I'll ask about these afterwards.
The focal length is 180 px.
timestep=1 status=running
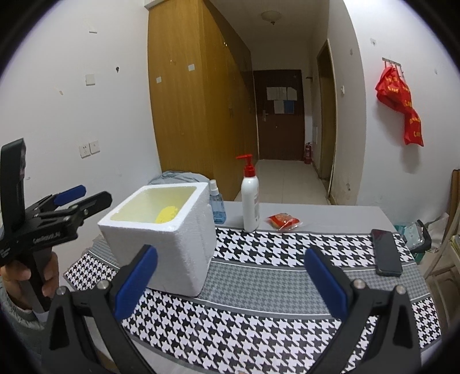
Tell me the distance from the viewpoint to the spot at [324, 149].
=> 246.1 centimeters
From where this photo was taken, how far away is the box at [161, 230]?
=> 22.5 centimeters
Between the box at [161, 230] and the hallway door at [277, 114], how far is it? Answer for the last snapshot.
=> 385.5 centimeters
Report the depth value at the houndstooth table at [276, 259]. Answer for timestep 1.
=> 36.8 centimeters
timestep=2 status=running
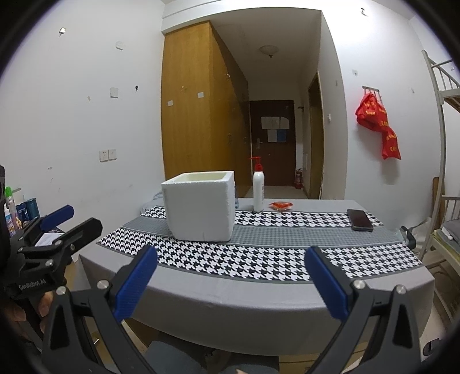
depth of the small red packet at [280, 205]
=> 64.4 centimeters
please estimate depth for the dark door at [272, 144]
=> 394.0 centimeters
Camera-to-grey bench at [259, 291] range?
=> 28.1 centimeters
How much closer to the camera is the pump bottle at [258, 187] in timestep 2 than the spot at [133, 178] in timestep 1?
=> 75.7 centimeters
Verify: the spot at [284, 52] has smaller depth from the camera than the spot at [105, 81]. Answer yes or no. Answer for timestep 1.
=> no
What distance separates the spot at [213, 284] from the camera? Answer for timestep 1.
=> 32.1 centimeters
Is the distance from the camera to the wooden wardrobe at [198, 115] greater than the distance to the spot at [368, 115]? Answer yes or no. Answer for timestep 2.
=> yes
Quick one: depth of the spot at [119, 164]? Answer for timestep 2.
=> 125.2 centimeters
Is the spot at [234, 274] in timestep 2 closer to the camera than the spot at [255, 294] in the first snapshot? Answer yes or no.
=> no
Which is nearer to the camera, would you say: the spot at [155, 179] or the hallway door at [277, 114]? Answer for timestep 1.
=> the spot at [155, 179]
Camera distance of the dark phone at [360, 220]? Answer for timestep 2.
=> 47.7 centimeters
